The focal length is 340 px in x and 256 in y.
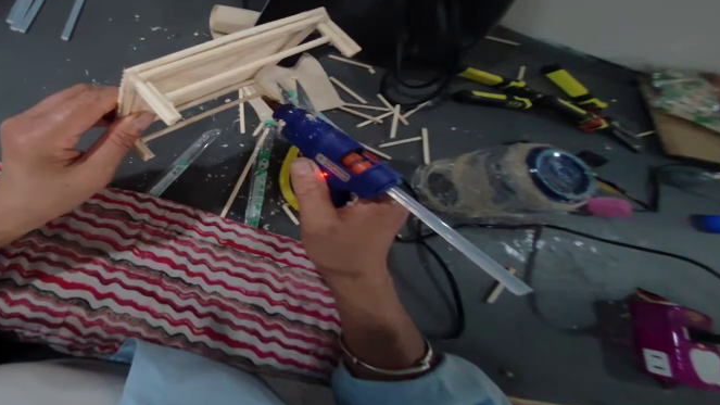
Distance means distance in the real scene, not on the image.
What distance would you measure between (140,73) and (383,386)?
1.137ft

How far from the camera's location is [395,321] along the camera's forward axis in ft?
1.04

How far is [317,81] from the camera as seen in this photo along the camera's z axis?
430mm

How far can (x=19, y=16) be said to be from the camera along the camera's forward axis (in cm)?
21.8

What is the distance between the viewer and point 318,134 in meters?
0.24

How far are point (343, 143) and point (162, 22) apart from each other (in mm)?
303

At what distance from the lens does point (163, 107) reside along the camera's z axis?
0.432 feet

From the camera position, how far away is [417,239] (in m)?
0.47

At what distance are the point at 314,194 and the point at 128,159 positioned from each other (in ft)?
0.59

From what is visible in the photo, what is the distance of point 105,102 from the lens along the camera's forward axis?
0.470 ft

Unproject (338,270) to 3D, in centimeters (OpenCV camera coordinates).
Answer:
(-1.4, 6.0, 27.4)

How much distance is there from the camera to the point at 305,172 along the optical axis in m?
0.25

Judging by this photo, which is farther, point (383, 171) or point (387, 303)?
point (387, 303)

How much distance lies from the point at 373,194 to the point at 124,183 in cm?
21.2

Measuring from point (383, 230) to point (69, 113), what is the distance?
0.22 metres

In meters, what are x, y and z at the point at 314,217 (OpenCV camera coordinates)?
(-0.026, 0.014, 0.252)

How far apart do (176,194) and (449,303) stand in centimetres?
31.7

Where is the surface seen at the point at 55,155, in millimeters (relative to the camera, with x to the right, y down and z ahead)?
(-142, -26, 131)

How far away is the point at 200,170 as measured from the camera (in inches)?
12.76
